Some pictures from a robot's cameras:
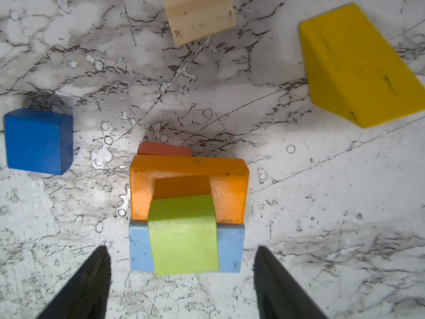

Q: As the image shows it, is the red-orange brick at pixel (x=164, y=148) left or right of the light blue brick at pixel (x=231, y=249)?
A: Left
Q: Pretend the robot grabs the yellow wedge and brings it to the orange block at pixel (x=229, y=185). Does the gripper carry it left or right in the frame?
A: Left
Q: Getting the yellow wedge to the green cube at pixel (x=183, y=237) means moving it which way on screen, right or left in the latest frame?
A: Left
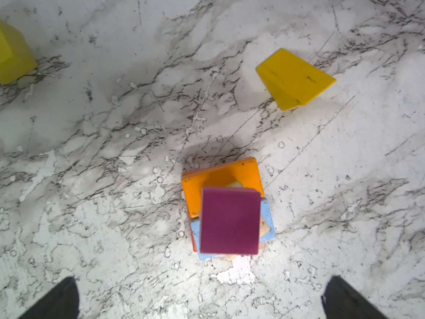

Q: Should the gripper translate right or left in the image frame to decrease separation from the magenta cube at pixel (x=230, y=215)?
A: Right
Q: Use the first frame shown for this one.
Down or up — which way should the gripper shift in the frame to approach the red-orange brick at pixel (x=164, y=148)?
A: Up
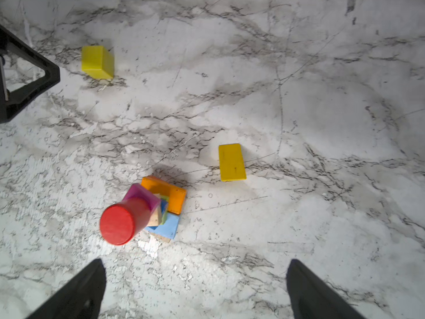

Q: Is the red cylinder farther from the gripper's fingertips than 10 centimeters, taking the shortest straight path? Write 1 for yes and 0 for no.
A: 0
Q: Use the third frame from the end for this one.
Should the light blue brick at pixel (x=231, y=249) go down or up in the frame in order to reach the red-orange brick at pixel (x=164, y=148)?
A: Up
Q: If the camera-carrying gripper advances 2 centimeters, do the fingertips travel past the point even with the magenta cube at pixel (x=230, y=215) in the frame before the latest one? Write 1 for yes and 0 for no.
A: 0
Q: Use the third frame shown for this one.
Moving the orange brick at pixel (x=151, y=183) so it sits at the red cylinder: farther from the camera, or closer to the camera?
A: Closer
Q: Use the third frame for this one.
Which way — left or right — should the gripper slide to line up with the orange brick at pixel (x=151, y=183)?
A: Left
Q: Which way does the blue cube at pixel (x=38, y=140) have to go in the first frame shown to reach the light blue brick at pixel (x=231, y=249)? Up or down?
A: Down
